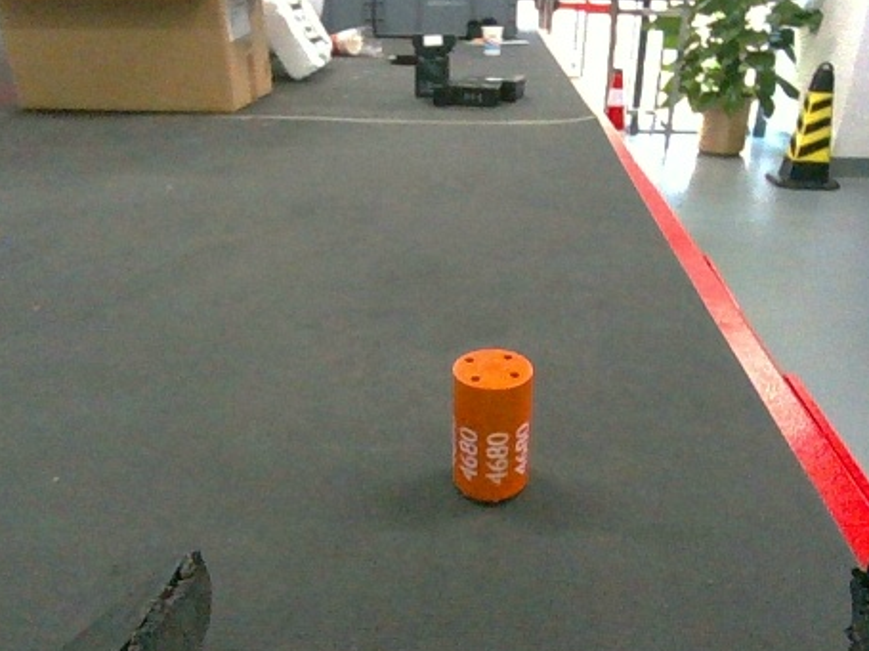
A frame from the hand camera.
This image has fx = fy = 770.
Were the wrist camera rolled upside down about its lens axis, would the red strip show up to the right or left of the orange cylinder at (495, 426)? left
Suppose the frame gets spun around a half turn. Would the orange cylinder at (495, 426) then be to the left or right of the red strip? right
